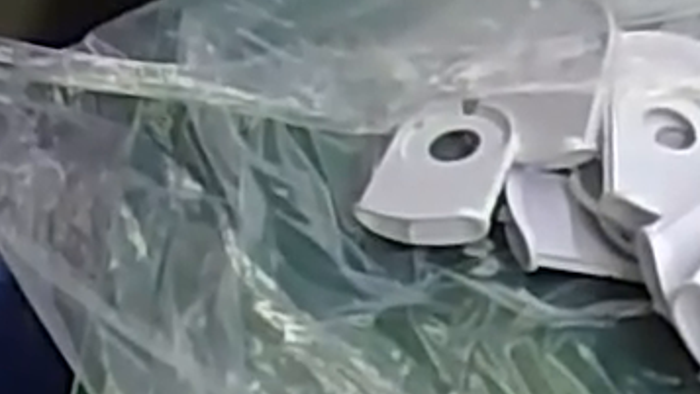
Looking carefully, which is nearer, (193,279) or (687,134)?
(193,279)

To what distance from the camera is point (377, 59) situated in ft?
2.050

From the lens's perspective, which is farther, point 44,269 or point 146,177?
point 146,177

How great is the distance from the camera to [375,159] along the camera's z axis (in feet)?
2.032

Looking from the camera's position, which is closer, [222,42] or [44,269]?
[44,269]

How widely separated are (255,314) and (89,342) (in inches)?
2.51

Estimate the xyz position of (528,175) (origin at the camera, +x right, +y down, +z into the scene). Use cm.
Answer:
(7.8, -1.0, 59.6)

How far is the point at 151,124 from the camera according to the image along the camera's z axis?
60.6 centimetres

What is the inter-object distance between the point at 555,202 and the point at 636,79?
6.3cm

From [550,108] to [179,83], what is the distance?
16.9 centimetres

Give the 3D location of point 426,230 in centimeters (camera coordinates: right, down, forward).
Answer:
(3.2, 1.4, 56.4)

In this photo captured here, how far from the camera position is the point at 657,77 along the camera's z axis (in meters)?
0.576

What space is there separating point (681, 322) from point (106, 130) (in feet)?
0.783

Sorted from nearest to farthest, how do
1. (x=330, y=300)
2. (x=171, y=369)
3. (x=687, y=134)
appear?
(x=171, y=369), (x=330, y=300), (x=687, y=134)

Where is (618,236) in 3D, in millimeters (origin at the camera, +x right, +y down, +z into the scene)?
(112, 16, 575)

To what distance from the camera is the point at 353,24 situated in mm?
617

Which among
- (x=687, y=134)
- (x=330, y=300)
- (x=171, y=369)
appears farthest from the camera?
(x=687, y=134)

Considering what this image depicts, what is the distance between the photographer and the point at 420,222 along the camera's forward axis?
56.1 centimetres

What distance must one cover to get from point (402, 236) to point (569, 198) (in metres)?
0.078

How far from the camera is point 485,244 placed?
588mm

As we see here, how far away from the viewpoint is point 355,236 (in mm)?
581

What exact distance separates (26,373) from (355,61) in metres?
0.442

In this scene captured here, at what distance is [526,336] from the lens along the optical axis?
0.547 meters
